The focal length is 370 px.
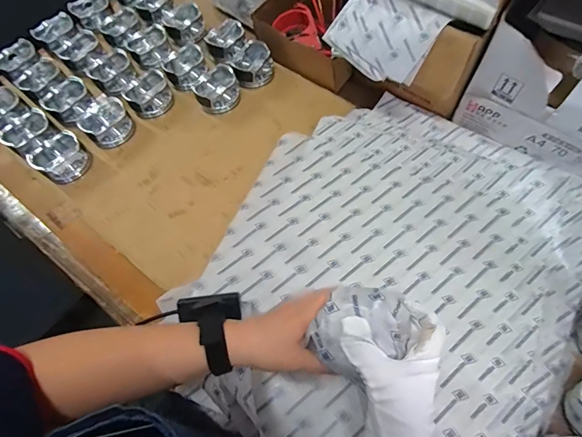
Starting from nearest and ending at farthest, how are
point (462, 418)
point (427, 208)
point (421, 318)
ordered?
point (421, 318) → point (462, 418) → point (427, 208)

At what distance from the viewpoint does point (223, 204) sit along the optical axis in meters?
0.624

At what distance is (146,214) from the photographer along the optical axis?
614mm

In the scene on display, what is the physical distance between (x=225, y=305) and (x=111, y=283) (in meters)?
0.271

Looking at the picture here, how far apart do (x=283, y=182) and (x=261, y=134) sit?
4.98 inches

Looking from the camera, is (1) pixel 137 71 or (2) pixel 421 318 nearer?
(2) pixel 421 318

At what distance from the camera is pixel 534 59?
451 millimetres

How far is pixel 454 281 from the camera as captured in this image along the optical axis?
1.694 feet

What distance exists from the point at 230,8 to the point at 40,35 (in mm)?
395

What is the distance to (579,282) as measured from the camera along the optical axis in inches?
19.97

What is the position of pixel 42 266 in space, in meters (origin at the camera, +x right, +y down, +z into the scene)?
(-0.699, 0.134, 1.074)

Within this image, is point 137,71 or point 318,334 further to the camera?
point 137,71

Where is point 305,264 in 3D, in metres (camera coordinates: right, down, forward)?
(0.023, 0.068, 0.541)

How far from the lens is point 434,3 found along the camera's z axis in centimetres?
49.6

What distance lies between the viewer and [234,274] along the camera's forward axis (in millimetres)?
542

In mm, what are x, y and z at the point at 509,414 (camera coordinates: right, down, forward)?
(267, 238, 436)

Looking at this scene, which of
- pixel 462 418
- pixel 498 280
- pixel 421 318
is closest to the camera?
pixel 421 318

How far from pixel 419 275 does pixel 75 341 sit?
1.392 feet

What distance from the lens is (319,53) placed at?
67.4 centimetres

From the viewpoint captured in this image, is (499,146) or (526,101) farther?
(499,146)

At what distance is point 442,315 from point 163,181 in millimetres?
489

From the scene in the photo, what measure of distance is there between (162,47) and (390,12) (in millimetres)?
477

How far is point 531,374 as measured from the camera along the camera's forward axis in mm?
454
